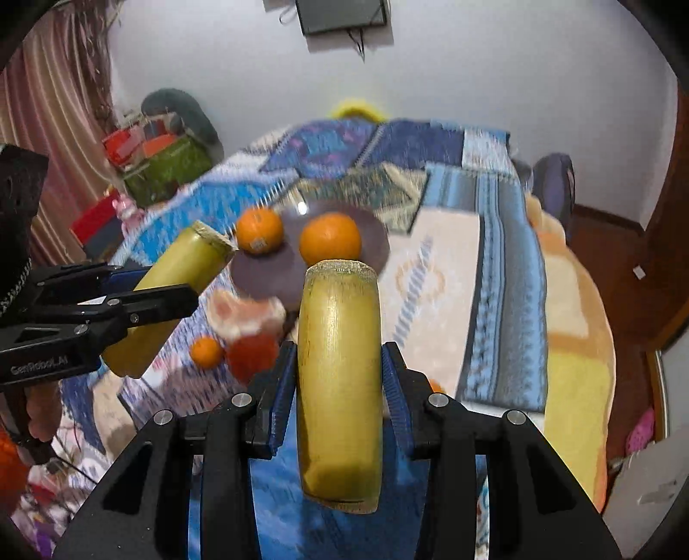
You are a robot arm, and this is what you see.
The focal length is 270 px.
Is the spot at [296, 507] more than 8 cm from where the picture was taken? Yep.
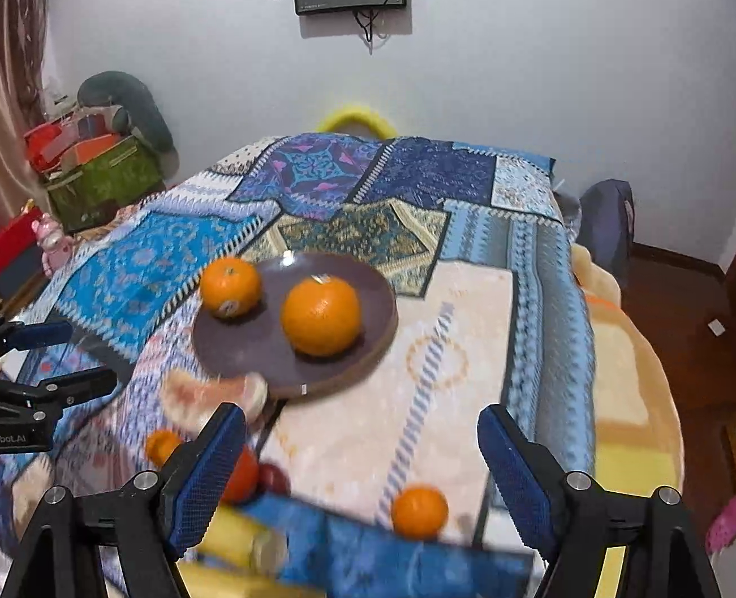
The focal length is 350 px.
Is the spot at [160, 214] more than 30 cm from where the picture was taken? Yep.
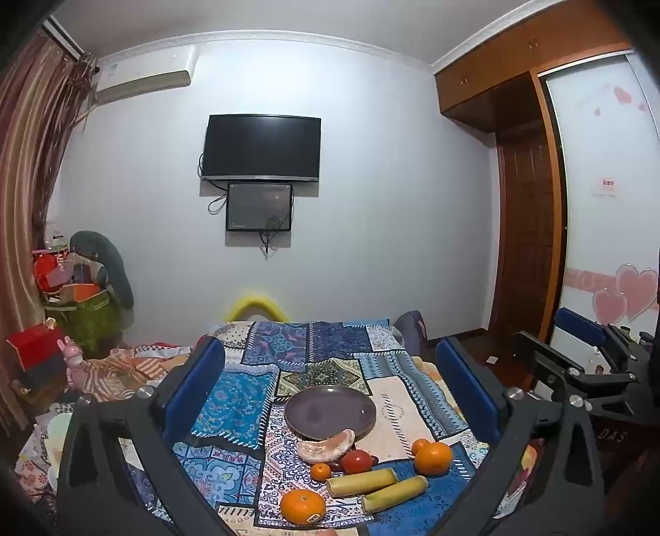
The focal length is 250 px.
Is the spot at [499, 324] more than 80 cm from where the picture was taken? Yep.
